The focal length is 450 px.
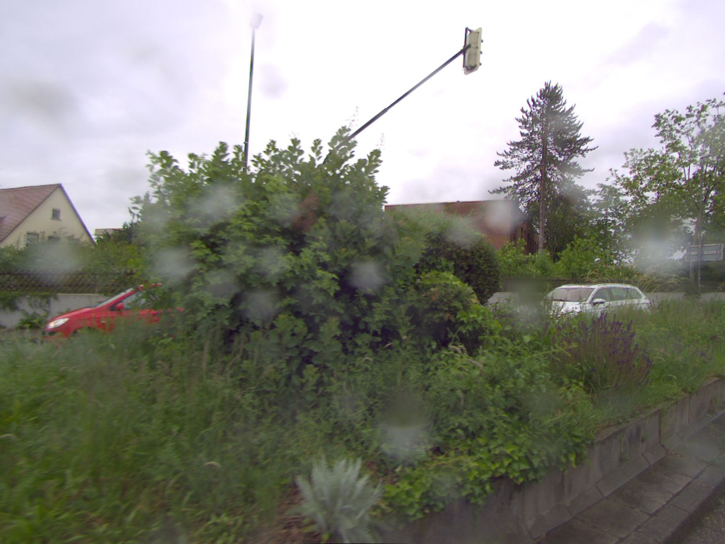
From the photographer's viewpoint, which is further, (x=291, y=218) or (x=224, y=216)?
(x=291, y=218)

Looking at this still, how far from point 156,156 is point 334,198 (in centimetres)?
141

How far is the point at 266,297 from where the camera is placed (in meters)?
3.21

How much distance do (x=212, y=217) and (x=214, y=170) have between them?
0.40 metres

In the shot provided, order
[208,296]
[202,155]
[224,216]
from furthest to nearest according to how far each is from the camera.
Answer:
[202,155] → [224,216] → [208,296]

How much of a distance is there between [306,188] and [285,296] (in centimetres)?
95

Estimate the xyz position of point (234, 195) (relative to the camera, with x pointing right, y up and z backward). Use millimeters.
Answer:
(-1084, 618, -3743)

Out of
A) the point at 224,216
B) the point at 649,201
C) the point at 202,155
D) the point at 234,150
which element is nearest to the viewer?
the point at 224,216

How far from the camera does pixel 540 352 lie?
426 cm

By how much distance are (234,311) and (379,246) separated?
1.36 metres

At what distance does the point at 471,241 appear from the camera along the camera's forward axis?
143 feet

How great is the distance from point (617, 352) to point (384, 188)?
7.58 ft

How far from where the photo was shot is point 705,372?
5019 millimetres

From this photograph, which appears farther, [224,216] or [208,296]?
[224,216]

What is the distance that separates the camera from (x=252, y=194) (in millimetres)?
3703

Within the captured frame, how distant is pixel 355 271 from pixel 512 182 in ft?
137

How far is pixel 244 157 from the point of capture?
3531mm

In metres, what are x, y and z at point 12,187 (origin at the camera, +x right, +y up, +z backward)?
(-34.87, 8.05, -43.83)

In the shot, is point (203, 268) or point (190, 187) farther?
point (190, 187)

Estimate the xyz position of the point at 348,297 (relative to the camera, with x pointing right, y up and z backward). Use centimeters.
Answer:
(-12, -21, -374)

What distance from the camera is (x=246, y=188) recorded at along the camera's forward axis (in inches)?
140

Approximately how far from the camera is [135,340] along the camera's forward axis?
3713 millimetres

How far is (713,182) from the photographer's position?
1490 inches
